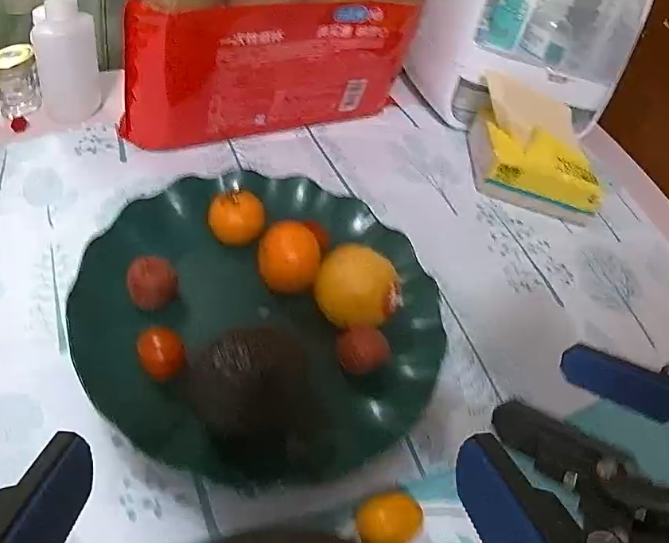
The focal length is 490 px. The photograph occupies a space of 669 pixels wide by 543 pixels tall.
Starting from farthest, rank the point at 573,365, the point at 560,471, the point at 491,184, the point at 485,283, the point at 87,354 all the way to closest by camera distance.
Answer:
the point at 491,184, the point at 485,283, the point at 87,354, the point at 573,365, the point at 560,471

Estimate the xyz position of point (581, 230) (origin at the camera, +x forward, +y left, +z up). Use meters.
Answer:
(0.480, -0.268, 0.048)

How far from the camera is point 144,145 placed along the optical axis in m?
0.404

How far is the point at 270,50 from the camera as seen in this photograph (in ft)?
1.216

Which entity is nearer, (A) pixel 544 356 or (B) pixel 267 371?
(B) pixel 267 371

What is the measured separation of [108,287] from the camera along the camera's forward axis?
290mm

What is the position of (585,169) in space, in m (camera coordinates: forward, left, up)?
(0.458, -0.265, 0.108)

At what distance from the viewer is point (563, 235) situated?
46.4cm

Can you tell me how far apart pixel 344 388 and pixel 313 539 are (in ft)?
0.344

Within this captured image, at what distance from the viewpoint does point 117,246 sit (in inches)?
12.13

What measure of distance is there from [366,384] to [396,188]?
0.691 feet

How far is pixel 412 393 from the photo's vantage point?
288mm

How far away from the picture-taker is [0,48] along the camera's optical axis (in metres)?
0.390

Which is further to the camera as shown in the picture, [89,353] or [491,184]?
[491,184]

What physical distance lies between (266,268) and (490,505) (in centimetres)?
23.4

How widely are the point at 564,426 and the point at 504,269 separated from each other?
0.288 meters

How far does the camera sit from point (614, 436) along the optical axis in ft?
1.057

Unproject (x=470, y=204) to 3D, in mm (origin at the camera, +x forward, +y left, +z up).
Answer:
(456, -131, 65)

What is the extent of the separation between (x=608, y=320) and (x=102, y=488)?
425mm

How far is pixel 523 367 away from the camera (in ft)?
1.133

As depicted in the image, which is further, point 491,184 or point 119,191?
point 491,184

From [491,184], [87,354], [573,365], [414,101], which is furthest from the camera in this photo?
[414,101]

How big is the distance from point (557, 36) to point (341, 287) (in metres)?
0.416
